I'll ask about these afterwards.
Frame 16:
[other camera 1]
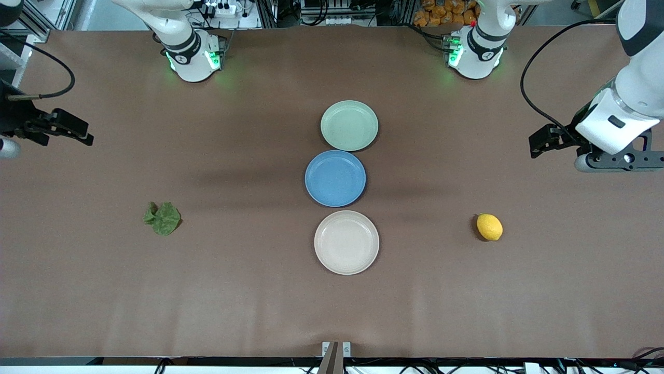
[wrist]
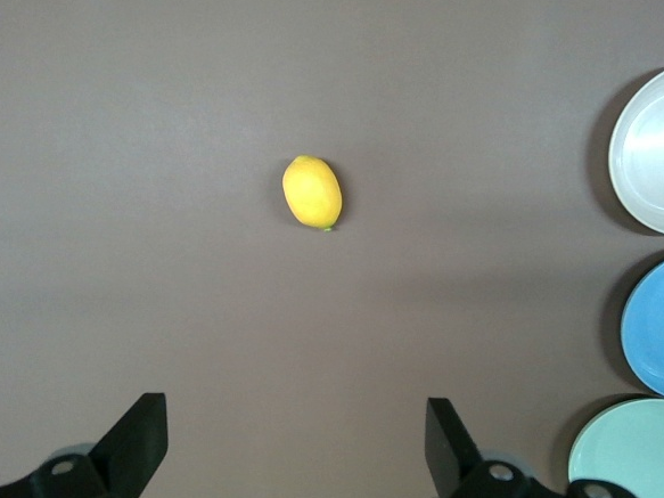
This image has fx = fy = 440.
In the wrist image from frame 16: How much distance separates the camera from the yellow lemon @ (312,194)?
It's 490 mm away.
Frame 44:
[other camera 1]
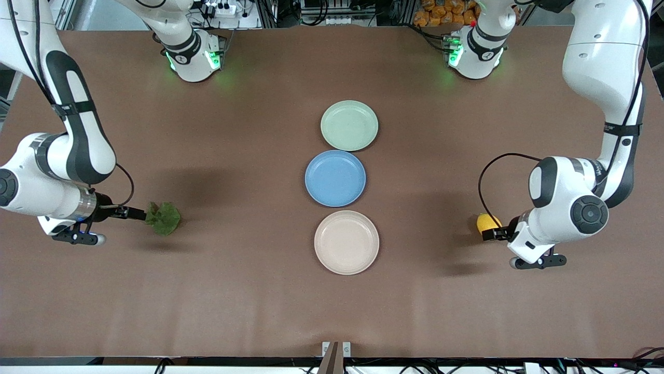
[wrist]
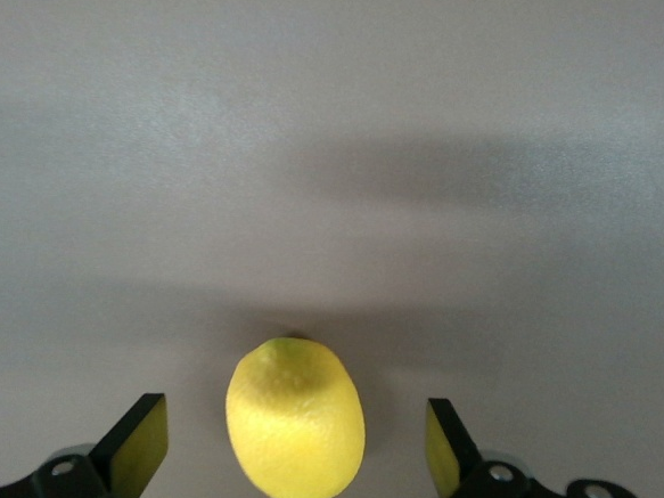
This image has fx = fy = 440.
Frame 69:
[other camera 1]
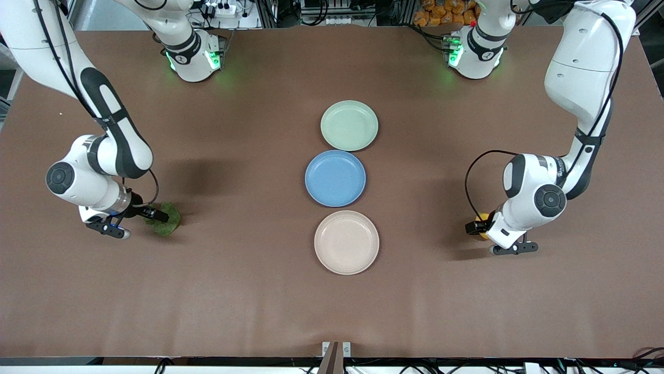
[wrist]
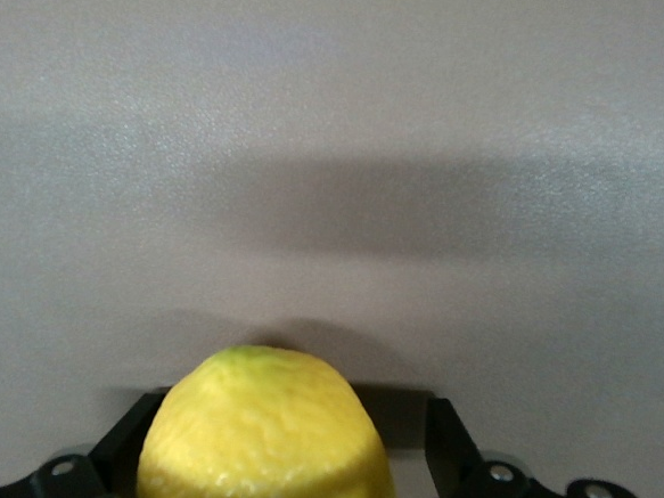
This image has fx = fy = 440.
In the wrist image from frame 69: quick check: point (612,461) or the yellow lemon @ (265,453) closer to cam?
The yellow lemon @ (265,453) sits closer.
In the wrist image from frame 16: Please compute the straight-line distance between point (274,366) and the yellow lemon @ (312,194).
Somewhere around 245 mm.
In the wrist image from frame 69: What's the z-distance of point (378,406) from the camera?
That's 146 mm.
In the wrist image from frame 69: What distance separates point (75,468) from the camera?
102 mm.
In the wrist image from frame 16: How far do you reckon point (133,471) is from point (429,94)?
I'd say 506 mm.
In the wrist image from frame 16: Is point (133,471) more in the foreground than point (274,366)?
yes
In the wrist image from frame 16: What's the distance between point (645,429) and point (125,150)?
About 758 mm apart.
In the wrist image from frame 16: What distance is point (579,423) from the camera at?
That's 589 mm.
